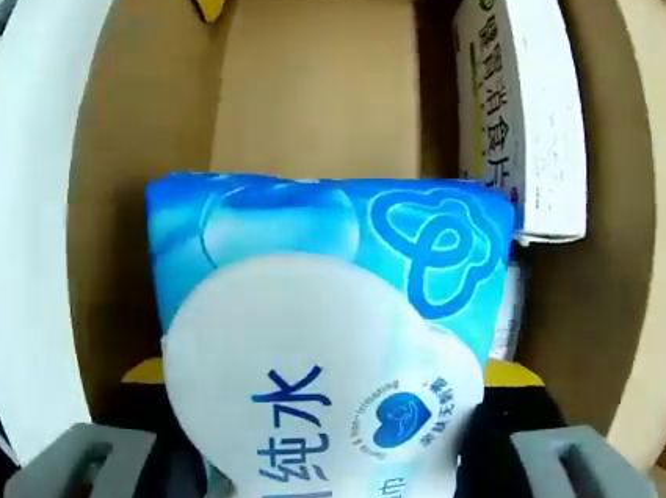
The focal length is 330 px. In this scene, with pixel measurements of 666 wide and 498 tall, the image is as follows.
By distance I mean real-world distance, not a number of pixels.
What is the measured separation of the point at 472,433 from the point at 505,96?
4.10 inches

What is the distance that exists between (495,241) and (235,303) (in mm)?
64

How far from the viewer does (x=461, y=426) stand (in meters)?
0.07

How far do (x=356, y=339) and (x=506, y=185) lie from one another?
72 mm

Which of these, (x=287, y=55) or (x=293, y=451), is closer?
(x=293, y=451)

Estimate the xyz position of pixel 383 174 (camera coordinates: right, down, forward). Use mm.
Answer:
(23, -33, 145)

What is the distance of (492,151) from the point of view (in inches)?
4.17

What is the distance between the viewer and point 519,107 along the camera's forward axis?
0.09 metres

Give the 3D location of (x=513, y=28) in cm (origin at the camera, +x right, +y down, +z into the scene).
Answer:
(6.2, -7.1, 8.1)

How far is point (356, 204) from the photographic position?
0.238ft

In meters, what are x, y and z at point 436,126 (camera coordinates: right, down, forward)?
(0.050, -0.057, 0.145)

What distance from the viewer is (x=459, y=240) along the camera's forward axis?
0.246ft

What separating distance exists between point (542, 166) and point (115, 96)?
0.401 feet

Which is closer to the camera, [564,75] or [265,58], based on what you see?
[564,75]

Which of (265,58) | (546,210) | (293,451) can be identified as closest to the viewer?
(293,451)

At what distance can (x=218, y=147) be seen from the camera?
0.455 ft

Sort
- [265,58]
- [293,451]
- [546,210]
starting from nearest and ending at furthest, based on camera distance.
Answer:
[293,451]
[546,210]
[265,58]

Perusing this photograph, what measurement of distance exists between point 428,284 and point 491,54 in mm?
93

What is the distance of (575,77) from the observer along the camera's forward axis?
8.5 cm

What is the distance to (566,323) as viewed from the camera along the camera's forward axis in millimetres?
100

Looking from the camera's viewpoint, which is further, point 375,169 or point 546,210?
point 375,169

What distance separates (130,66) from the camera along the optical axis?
0.07m

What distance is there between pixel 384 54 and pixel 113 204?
0.449ft
